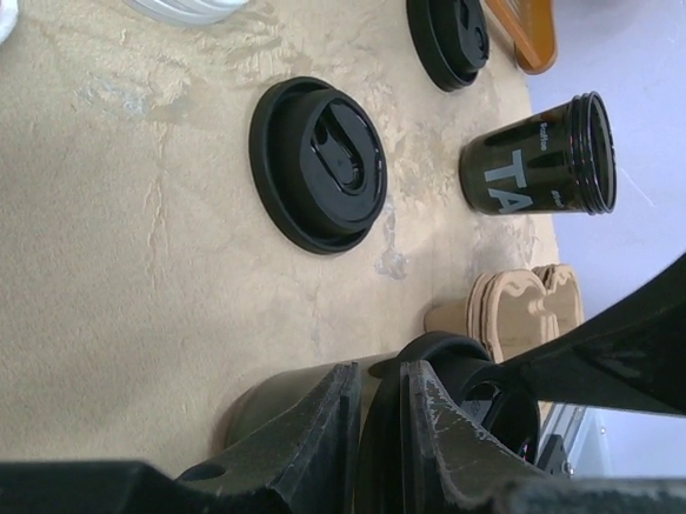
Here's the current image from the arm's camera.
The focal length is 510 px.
Please give distance of the black cup seen at [537, 167] from the black lid seen at [314, 147].
(A) 18.7 cm
(B) 12.7 cm
(A) 18.7 cm
In this image, is the black cup narrower than 4 cm?
(A) No
(B) Yes
(A) No
Give the depth of the black lid seen at [314, 147] relative to the camera.
(A) 76.4 cm
(B) 34.7 cm
(C) 23.4 cm
(D) 51.5 cm
(C) 23.4 cm
real length of the black cup?
(A) 16.7 cm
(B) 23.9 cm
(C) 11.7 cm
(C) 11.7 cm
